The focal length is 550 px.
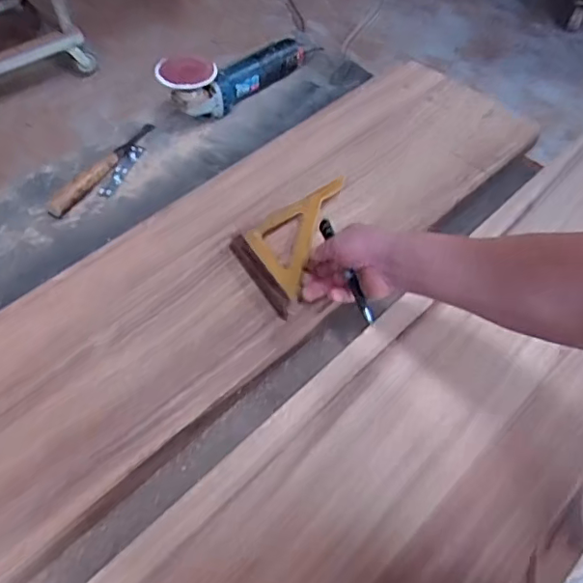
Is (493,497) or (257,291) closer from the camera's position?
(493,497)

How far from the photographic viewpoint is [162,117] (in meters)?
0.944

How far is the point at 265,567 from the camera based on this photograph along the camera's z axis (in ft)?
1.645

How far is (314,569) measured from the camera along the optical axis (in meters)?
0.501

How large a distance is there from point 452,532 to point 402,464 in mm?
74

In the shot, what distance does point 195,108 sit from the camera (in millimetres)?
882

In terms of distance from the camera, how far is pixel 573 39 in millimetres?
2310

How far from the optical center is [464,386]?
598 millimetres

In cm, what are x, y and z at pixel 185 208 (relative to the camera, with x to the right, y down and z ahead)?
(-14.6, -11.4, 74.9)

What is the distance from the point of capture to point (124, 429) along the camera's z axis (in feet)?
1.901

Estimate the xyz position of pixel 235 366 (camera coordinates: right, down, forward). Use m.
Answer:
(-0.064, 0.084, 0.616)

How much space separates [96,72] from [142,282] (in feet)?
6.160

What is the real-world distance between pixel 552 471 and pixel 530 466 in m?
0.021

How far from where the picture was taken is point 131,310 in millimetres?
665

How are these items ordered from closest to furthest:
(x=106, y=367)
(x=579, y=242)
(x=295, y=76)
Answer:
(x=579, y=242) → (x=106, y=367) → (x=295, y=76)

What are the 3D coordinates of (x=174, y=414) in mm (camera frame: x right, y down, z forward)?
(-125, 131, 583)

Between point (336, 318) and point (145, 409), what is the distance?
25.1cm

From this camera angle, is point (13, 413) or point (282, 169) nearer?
point (13, 413)

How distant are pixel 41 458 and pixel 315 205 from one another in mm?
445

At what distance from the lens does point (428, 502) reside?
529 millimetres

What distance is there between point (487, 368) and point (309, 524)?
0.259m

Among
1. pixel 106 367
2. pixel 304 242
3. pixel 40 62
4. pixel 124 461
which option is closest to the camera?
pixel 124 461
